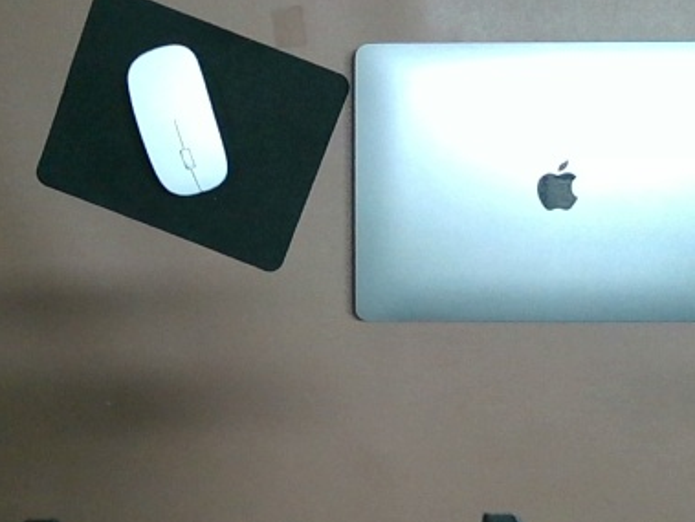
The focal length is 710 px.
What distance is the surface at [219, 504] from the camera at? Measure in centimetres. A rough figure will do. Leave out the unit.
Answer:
59
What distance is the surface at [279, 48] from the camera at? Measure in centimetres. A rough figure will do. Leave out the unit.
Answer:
54
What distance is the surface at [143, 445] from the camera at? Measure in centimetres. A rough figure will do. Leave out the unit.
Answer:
58
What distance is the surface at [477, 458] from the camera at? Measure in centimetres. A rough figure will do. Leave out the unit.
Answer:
58
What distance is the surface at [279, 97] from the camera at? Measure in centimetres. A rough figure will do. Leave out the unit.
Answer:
54
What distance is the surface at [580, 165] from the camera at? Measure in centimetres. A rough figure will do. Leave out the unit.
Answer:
54
